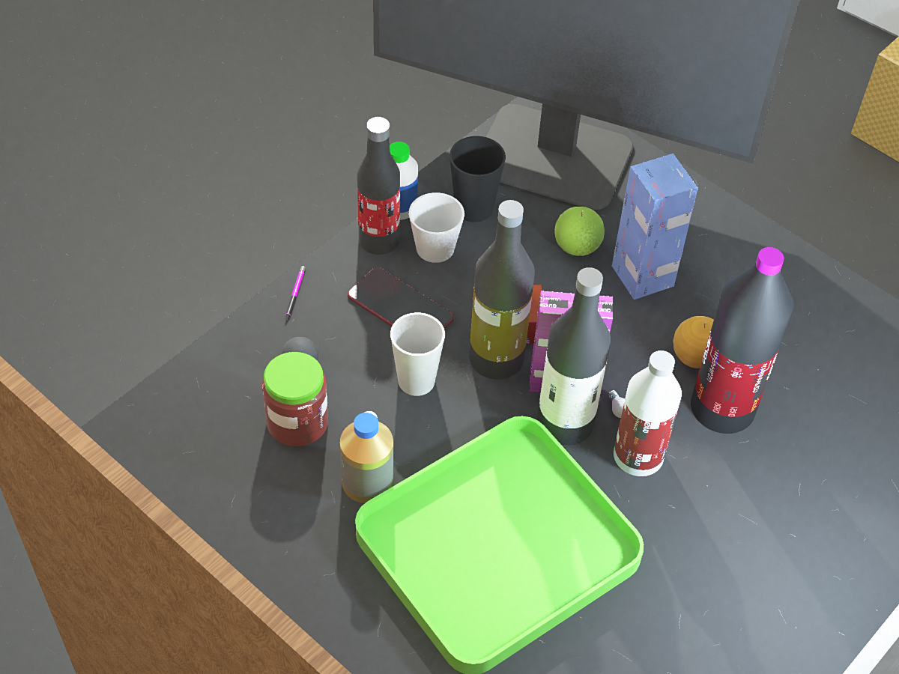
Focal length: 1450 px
Operator: How far does the camera sit from the cup near x=436, y=225?
[A] 6.9 ft
[B] 13.0 ft
Robot: A
Operator: What distance separates the pen near x=294, y=293 from the camera?
[A] 6.7 ft
[B] 4.8 ft
Robot: A
Operator: In this picture, how far from the camera is the bottle near x=378, y=192?
[A] 12.0 ft
[B] 22.1 ft
[C] 40.5 ft
[D] 6.6 ft
Robot: D
Operator: Compute the depth of pixel x=564, y=89 in camera coordinates.
[A] 24.9 ft
[B] 6.9 ft
[C] 13.1 ft
Robot: B
